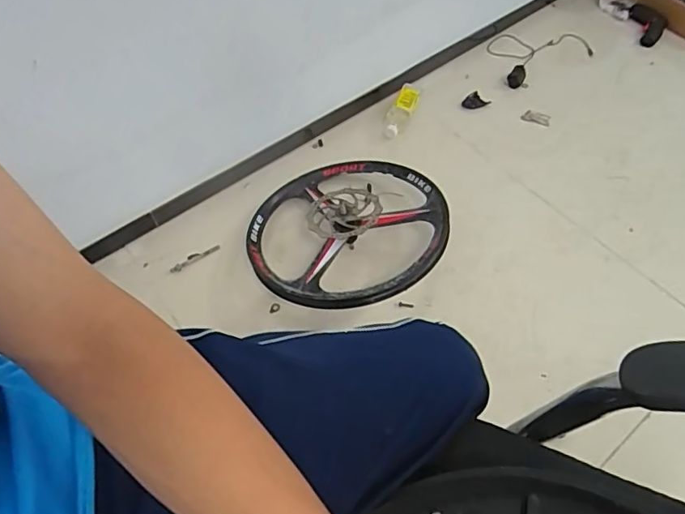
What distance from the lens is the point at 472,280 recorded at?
111.1 cm

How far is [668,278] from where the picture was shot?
111.1 centimetres

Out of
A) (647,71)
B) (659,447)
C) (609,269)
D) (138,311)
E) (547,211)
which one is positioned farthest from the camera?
(647,71)

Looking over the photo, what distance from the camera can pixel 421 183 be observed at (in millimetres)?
1162

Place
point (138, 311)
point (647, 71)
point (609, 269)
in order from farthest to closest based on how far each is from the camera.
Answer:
1. point (647, 71)
2. point (609, 269)
3. point (138, 311)

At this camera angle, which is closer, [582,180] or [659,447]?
[659,447]

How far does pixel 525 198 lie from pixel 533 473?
0.916 m

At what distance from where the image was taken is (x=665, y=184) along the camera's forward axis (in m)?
1.245

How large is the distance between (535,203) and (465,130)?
0.283 m

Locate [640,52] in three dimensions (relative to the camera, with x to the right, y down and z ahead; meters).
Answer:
(0.872, -0.600, 1.536)

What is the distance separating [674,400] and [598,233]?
91.3cm

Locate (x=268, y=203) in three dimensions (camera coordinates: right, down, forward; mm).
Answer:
(-161, -118, 1176)

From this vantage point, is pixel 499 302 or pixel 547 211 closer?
pixel 499 302

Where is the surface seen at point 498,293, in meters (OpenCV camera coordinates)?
(0.318, 0.072, 1.094)

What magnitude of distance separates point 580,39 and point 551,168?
1.765 feet

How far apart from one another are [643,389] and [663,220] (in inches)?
38.69

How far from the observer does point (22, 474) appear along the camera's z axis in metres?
0.369

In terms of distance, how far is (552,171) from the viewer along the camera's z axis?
1.301 metres

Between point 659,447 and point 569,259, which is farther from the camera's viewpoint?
point 569,259

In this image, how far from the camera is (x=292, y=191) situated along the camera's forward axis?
121.3cm

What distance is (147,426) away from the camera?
303mm

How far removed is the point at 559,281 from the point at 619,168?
0.387 metres

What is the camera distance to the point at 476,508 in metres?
0.433
